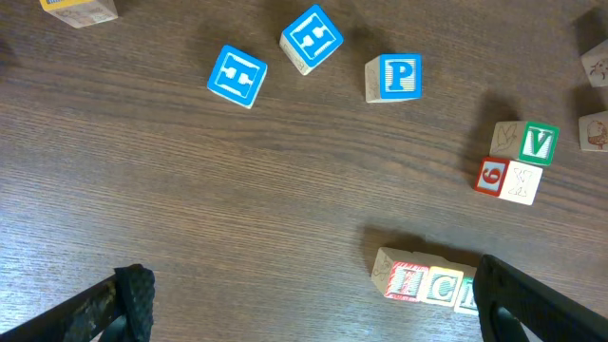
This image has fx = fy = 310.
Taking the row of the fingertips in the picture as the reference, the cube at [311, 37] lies above it.
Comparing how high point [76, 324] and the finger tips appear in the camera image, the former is lower.
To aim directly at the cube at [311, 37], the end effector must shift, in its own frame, up.
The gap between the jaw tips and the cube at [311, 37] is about 16 centimetres.
